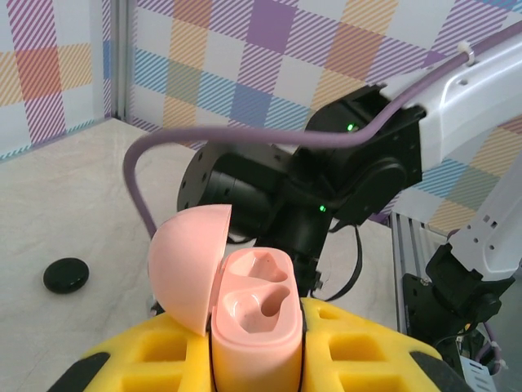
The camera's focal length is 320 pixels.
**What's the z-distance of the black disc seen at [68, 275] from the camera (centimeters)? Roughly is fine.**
roughly 39cm

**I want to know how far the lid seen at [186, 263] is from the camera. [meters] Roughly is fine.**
roughly 0.07m

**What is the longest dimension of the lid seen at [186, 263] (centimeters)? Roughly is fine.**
roughly 3cm

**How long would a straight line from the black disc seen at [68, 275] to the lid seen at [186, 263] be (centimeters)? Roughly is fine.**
roughly 40cm

